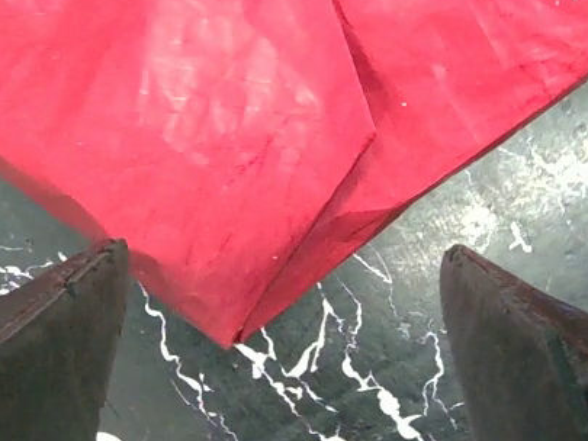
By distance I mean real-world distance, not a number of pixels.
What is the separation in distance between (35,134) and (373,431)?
0.210 m

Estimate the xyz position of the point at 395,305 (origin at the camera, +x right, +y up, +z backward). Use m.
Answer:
(0.048, -0.040, -0.302)

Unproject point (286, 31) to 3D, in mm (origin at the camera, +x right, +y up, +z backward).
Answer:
(-3, 72, -236)

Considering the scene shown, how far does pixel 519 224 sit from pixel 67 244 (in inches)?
8.49

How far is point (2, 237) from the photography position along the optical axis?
1.009 feet

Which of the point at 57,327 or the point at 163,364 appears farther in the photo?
the point at 163,364

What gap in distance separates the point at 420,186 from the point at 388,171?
0.014 m

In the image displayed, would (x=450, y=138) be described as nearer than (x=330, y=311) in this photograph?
Yes

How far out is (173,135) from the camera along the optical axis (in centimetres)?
24.5

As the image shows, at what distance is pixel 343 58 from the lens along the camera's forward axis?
0.234 metres

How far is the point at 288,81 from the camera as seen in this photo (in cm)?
23.7

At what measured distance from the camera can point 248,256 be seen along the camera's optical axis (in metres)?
0.253

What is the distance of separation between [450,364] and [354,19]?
0.170 meters

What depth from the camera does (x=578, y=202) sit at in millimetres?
289

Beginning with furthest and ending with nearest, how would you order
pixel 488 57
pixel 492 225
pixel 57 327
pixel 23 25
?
1. pixel 492 225
2. pixel 23 25
3. pixel 488 57
4. pixel 57 327

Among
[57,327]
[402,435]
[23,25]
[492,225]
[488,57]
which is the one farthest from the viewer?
[402,435]

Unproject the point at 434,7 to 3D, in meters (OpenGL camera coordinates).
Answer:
(0.052, 0.078, -0.225)

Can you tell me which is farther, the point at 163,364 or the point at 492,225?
the point at 163,364

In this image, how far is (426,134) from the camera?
243mm

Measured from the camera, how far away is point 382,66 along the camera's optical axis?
9.39 inches

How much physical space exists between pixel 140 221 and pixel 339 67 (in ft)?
0.329

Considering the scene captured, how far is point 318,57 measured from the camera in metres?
0.235

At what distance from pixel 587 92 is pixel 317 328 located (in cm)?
16.6
